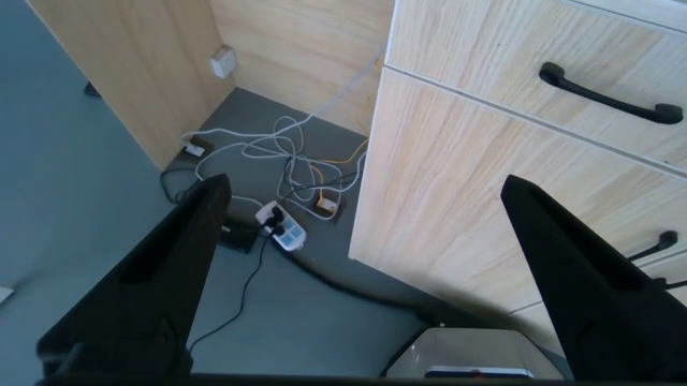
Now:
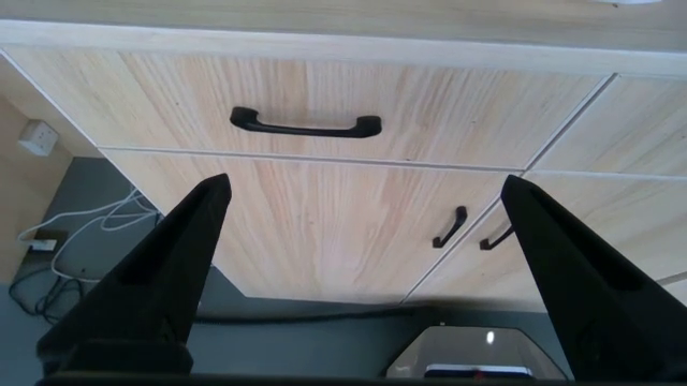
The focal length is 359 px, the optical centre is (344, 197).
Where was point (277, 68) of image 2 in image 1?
[629, 35]
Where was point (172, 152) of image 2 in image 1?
[444, 88]
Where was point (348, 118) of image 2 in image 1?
[648, 102]
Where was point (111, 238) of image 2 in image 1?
[247, 164]
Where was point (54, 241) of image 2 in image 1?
[202, 150]
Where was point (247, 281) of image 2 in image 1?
[368, 240]
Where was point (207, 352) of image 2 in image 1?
[299, 291]
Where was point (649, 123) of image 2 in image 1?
out of view
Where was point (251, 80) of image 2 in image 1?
[592, 40]
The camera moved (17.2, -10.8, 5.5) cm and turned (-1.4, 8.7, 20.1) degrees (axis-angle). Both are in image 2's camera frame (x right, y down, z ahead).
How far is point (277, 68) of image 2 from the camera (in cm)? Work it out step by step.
In image 1: (629, 35)
Lens distortion: small
With the camera's turn undone = (629, 35) rotated by (1.4, -8.7, -20.1) degrees = (487, -34)
Parallax in x = 487 - 277 = 210 px
Pixels from centre = 487 - 344 = 143 px
Depth = (focal length * move right - pixels from centre * move ahead) / parallax = (359 * 17.2 - 143 * 5.5) / 210 = (6174.8 - 786.5) / 210 = 5388.3 / 210 = 25.7 cm
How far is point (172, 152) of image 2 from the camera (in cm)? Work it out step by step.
In image 1: (444, 88)
Lens distortion: small
With the camera's turn undone = (444, 88) rotated by (1.4, -8.7, -20.1) degrees = (345, 63)
Parallax in x = 345 - 172 = 173 px
Pixels from centre = 345 - 344 = 1 px
Depth = (focal length * move right - pixels from centre * move ahead) / parallax = (359 * 17.2 - 1 * 5.5) / 173 = (6174.8 - 5.5) / 173 = 6169.3 / 173 = 35.7 cm
